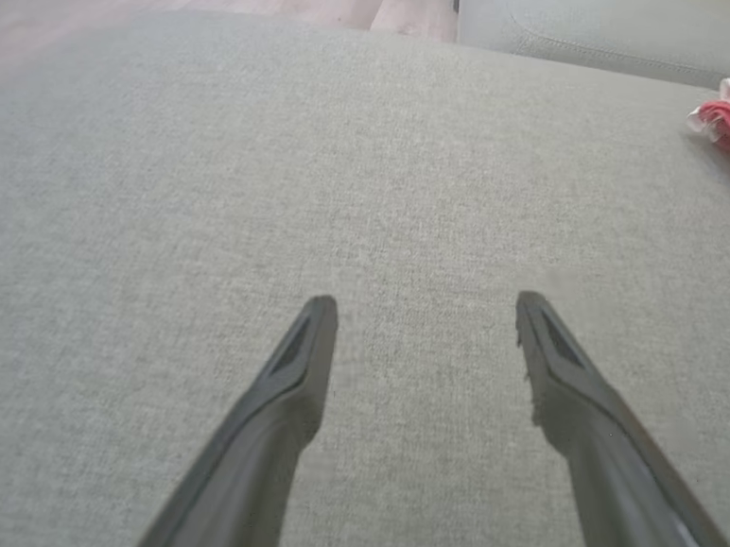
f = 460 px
> If you measured straight from point (262, 51) to point (178, 197) with a ruler, what would you get (mm)?
roughly 181 millimetres
> Point (703, 48) vs point (262, 51): how much deeper into the scene is the first (mm)?
My estimate is 217 millimetres.
> Is it point (639, 442) or point (495, 214) that's farther from the camera?
Point (495, 214).
> I want to know how far point (178, 197) is from the camera. Use mm.
224 millimetres or so.
> What is the direct line distance between point (600, 136) and point (703, 48) (mm)?
Roughly 478 millimetres.
> What depth would a depth sensor at the camera report for point (23, 164) (mm)?
The depth is 242 millimetres.
